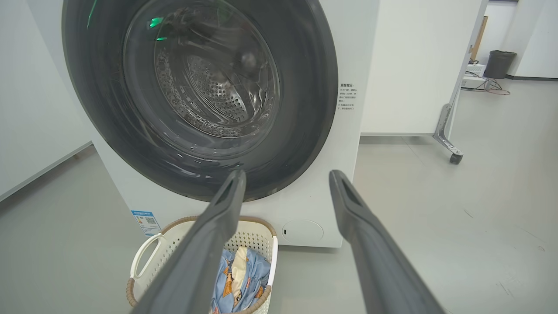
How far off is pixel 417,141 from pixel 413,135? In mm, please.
That's roughly 84 mm.
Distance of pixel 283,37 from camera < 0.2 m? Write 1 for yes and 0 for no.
0
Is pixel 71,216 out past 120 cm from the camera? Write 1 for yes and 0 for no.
0
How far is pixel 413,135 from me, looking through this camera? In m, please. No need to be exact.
I'd say 1.06 m.
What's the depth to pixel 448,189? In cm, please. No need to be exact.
About 79 cm.
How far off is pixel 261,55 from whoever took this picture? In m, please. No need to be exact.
0.36 m, roughly.
